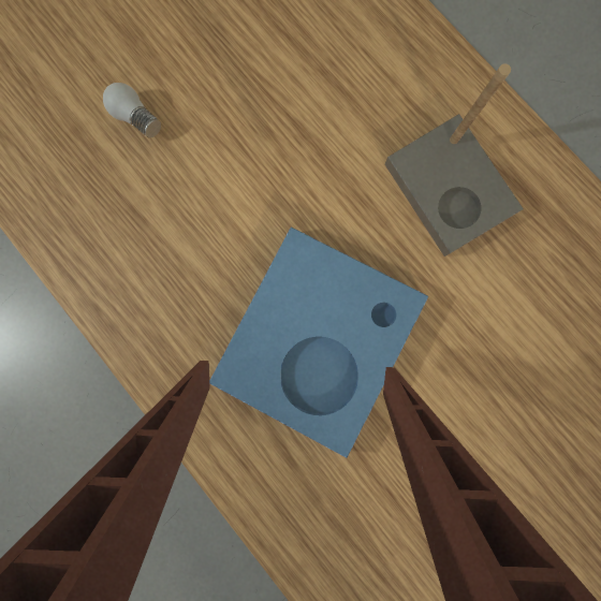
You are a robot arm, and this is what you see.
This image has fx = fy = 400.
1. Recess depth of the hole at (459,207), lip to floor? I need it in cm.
0.6
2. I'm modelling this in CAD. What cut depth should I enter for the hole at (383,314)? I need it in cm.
0.6
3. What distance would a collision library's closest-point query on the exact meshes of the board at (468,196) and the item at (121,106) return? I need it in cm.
12.8
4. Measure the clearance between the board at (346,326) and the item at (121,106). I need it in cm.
9.6
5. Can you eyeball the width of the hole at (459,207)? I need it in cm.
2.3
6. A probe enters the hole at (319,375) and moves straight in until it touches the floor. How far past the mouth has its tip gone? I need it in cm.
0.6
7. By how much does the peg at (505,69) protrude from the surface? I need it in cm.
5.8
